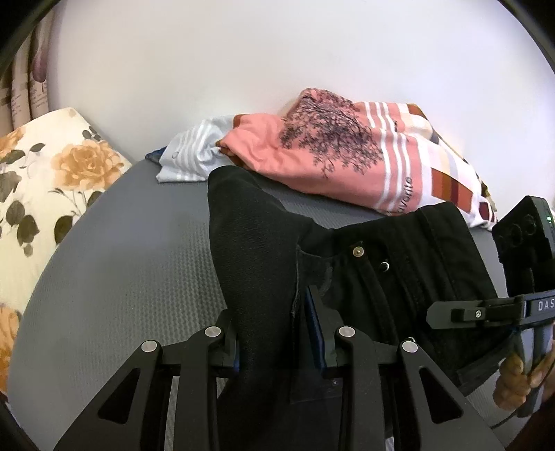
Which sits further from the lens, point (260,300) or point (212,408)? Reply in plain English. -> Point (260,300) is the more distant one.
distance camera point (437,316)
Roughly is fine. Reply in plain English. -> About 10 centimetres.
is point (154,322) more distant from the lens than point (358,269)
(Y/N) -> Y
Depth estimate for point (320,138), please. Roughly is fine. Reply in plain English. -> Approximately 32 centimetres.
